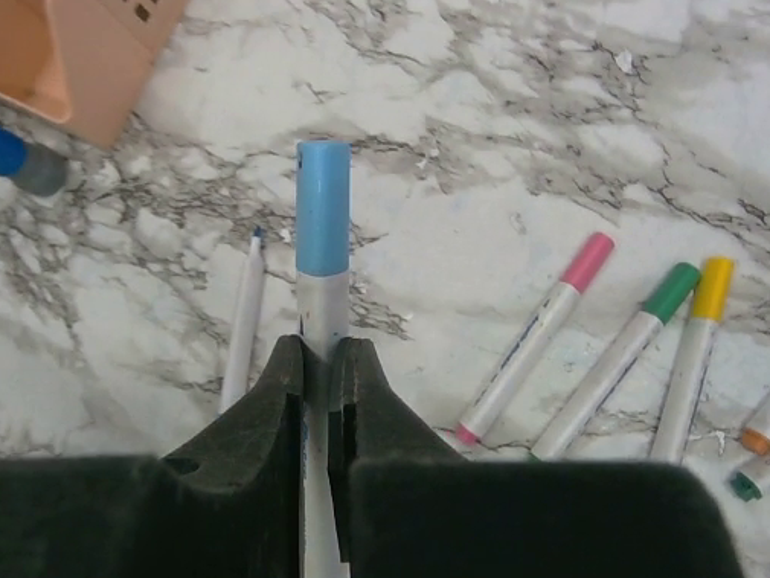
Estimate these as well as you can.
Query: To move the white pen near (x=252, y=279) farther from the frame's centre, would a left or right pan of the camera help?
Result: Right.
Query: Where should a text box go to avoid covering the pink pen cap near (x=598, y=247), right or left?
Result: Left.
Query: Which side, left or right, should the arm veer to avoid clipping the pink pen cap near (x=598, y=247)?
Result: Left.
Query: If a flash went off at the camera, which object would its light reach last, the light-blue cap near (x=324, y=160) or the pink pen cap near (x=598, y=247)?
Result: The pink pen cap.
